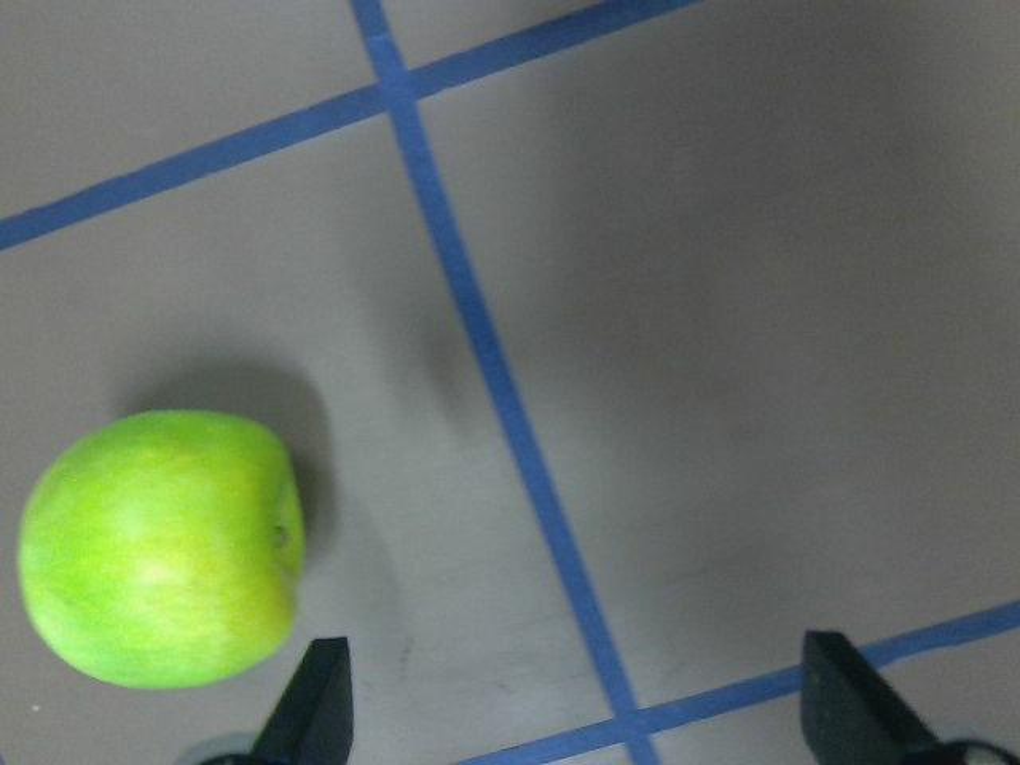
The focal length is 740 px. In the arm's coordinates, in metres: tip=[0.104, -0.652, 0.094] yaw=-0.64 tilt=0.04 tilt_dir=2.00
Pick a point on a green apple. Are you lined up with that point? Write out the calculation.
Green apple: pixel (161, 550)
Where the gripper would land: (561, 523)
Gap right in the image ≈ -0.109 m
Gap up in the image ≈ 0.011 m (measured in the arm's xy plane; from this camera angle, the point appears below the landing spot)
Image right, in the arm's axes = (cos(yaw), sin(yaw)) = (cos(-0.64), sin(-0.64)) = (0.802, -0.597)
Image up, in the arm's axes = (-sin(yaw), cos(yaw)) = (0.597, 0.802)
Move = gap right * image right + gap up * image up = -0.109 * (0.802, -0.597) + 0.011 * (0.597, 0.802) = (-0.081, 0.074) m
Target = tip + move = (0.104, -0.652) + (-0.081, 0.074) = (0.023, -0.578) m
Length of the move = sqrt((-0.081)^2 + 0.074^2) = 0.110 m
Lined up (within 0.02 m)? 0.110 >= 0.02, so no
